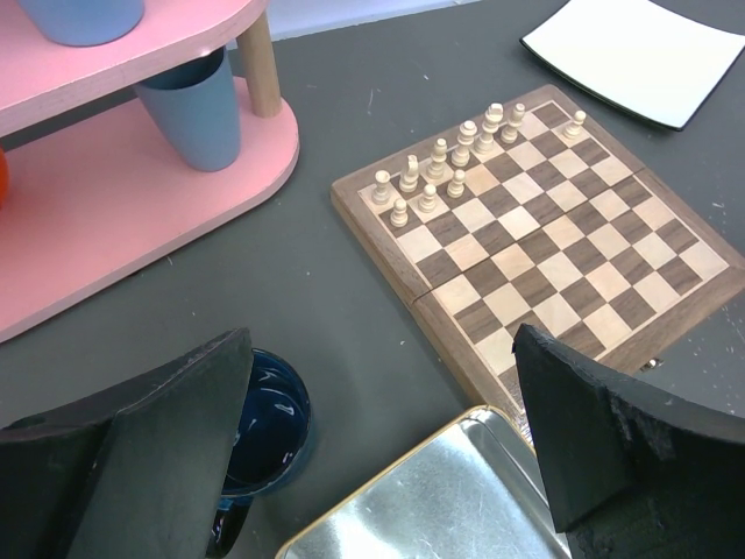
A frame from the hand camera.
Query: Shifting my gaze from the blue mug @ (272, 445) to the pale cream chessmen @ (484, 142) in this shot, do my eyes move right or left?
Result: right
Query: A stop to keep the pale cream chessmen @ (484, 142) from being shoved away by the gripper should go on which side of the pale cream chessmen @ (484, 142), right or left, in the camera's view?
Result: right
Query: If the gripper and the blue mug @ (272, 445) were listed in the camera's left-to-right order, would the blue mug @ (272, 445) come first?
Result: yes
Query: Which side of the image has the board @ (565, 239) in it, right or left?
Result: right
